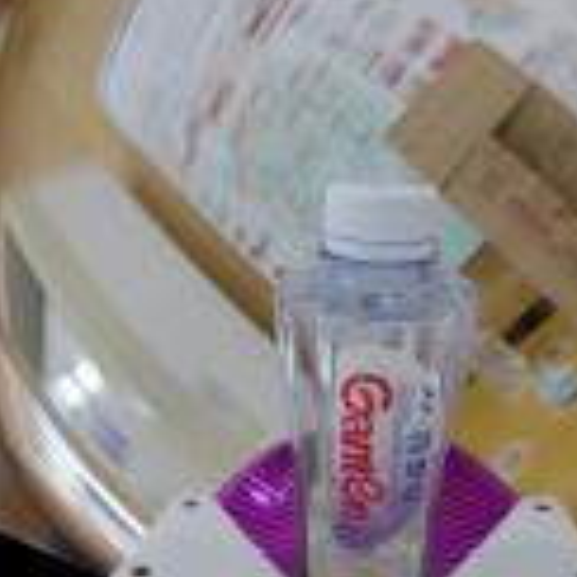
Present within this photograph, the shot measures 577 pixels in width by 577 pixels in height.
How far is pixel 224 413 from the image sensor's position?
0.767 meters

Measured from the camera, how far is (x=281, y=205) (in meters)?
0.901

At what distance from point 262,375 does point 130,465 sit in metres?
0.417

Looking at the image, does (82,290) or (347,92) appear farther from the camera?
(82,290)

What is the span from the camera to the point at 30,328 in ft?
2.989

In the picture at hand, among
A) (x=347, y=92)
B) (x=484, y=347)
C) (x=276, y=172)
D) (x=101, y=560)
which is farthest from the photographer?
(x=101, y=560)

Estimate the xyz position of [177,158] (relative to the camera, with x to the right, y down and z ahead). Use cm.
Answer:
(-30.0, -33.1, 101.6)

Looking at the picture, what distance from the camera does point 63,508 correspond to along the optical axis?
2541 millimetres

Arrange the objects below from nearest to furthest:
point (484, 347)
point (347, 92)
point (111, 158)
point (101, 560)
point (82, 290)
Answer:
1. point (484, 347)
2. point (347, 92)
3. point (82, 290)
4. point (111, 158)
5. point (101, 560)

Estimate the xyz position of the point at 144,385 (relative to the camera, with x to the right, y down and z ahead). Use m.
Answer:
(-0.276, 0.178, 0.728)

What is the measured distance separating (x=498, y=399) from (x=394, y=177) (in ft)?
1.470

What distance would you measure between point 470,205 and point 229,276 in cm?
67.8

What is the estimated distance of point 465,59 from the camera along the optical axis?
0.464 meters

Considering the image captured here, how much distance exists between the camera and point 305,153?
0.831 meters

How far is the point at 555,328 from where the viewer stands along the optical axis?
578 millimetres

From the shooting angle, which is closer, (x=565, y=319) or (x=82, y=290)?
(x=565, y=319)

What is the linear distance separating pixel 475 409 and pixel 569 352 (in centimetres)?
21.2

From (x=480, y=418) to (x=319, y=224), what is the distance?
50.4cm

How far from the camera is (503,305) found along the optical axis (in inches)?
28.27

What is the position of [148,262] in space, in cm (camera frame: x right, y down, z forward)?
(-33.3, -5.9, 93.9)

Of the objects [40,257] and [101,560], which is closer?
[40,257]

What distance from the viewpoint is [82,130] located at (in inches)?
47.36

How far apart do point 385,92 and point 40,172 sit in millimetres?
1428
